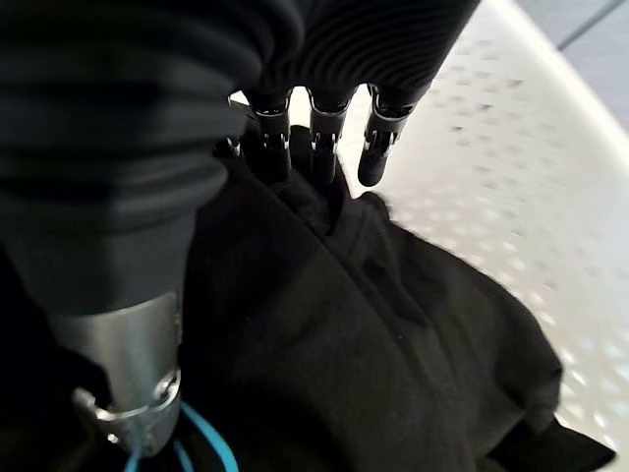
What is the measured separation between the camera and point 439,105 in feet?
0.751

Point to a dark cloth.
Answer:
(374, 334)

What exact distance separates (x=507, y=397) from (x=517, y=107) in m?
0.172

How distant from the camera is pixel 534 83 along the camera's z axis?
19.0 centimetres

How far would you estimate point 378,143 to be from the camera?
0.146m

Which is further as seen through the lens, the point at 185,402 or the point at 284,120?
the point at 284,120

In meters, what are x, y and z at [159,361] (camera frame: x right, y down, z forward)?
(-0.030, 0.024, 0.068)

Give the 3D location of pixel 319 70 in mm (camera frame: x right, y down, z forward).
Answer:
(5, -49, 84)

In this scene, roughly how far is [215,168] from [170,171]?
0.010 meters

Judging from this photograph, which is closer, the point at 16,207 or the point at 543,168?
the point at 16,207

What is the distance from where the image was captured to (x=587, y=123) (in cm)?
17.4

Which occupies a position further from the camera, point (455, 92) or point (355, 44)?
point (455, 92)

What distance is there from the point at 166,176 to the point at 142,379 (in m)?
0.043

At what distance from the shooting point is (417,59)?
0.276 ft

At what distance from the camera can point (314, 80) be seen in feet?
0.290

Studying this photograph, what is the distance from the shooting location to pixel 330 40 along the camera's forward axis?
0.074 meters

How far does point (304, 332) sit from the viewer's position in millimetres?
97

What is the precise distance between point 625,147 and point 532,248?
0.069m
